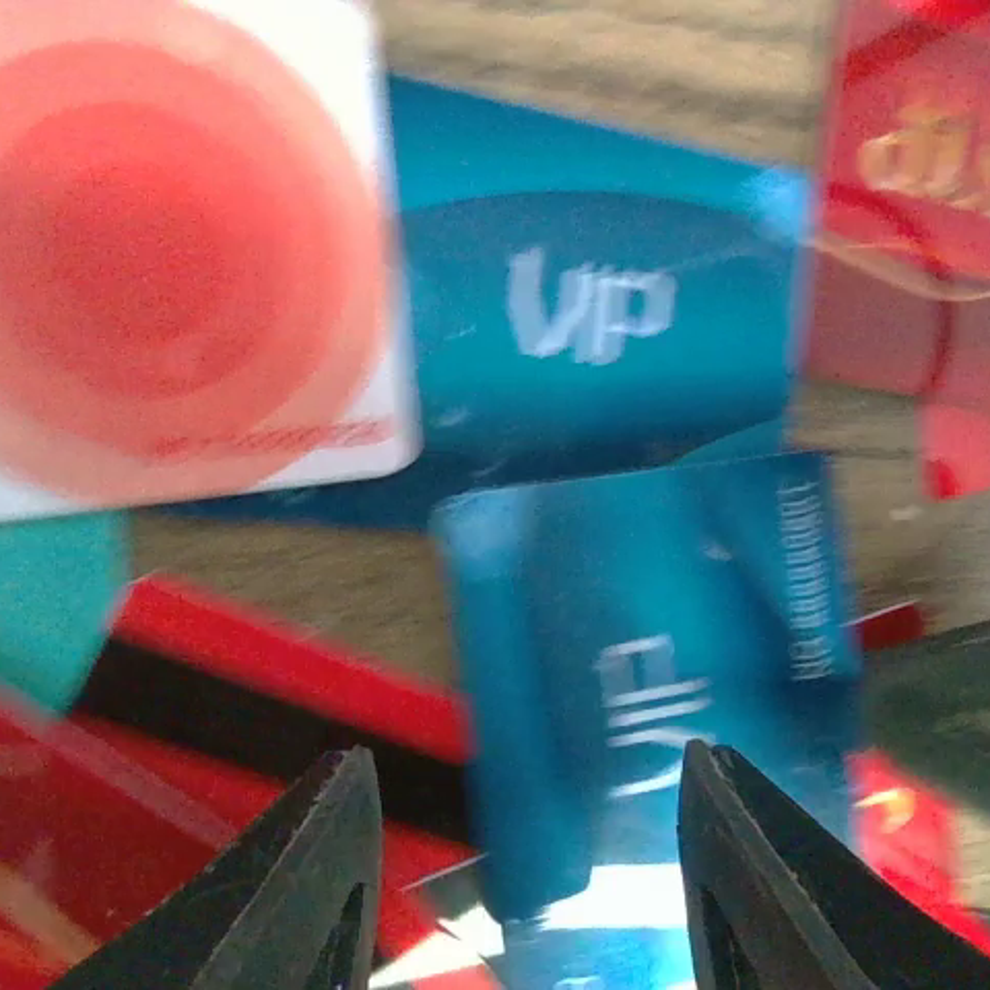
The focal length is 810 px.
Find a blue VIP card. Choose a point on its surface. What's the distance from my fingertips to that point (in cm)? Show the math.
Where the fingertips would meet: at (531, 796), depth: about 9.5 cm
Blue VIP card: at (607, 277), depth: about 10.2 cm
Forward = object depth - fingertip depth = 10.2 - 9.5 = 0.7 cm
Right of the fingertips: about 1.0 cm
Down from the fingertips: about -6.3 cm
Distance = sqrt(forward^2 + right^2 + down^2) = sqrt(0.7^2 + 1.0^2 + (-6.3)^2) = 6.4 cm
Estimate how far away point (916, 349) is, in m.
0.119
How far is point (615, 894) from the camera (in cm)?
11.0
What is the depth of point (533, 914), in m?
0.105
